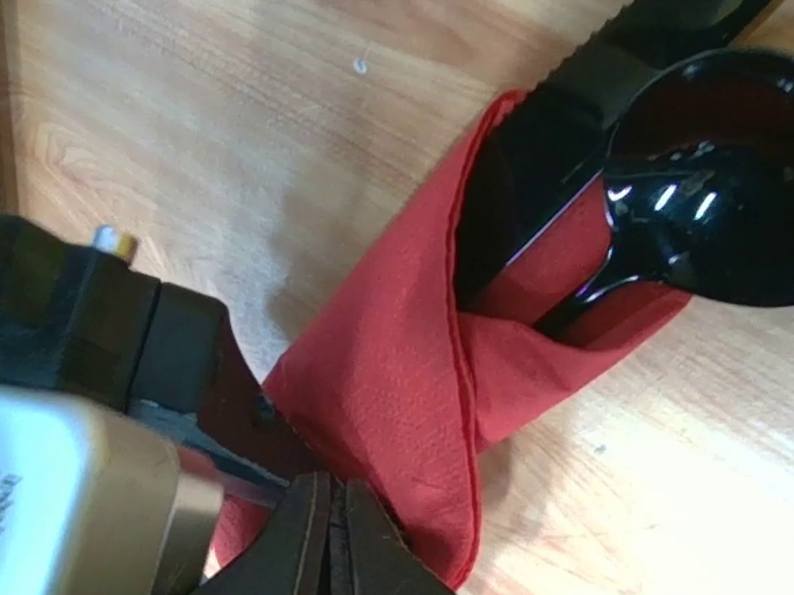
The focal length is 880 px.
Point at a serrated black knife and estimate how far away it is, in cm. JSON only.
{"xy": [704, 4], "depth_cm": 12.0}
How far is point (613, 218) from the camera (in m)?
0.14
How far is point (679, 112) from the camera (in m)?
0.12
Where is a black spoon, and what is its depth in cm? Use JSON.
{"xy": [759, 181], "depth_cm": 11.7}
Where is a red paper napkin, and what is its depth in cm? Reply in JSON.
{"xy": [409, 382], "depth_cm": 17.9}
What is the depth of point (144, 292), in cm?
14.9
